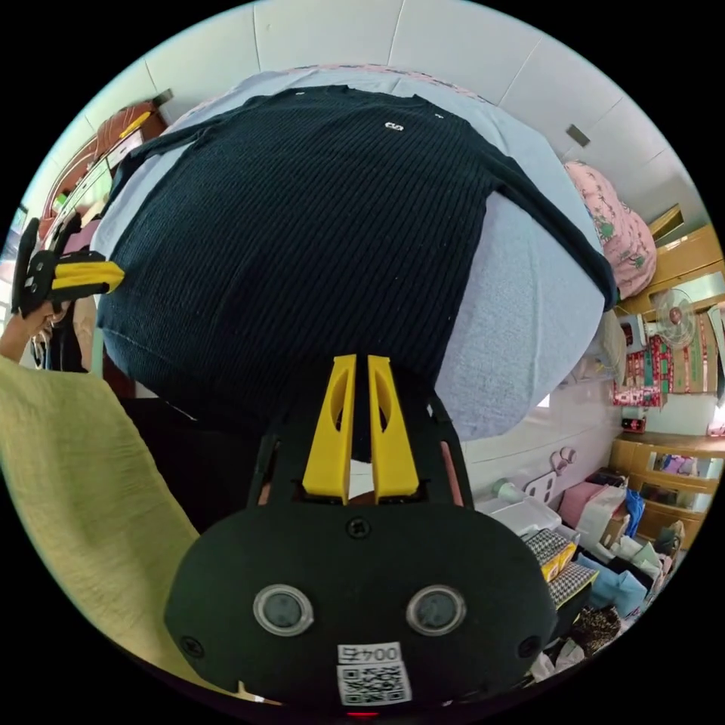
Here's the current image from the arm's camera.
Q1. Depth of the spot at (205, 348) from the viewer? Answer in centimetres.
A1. 16

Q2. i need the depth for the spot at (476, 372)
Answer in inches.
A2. 8

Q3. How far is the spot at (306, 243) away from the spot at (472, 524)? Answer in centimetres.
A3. 24

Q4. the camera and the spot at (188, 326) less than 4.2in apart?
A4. Nope

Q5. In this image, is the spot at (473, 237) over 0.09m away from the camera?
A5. Yep

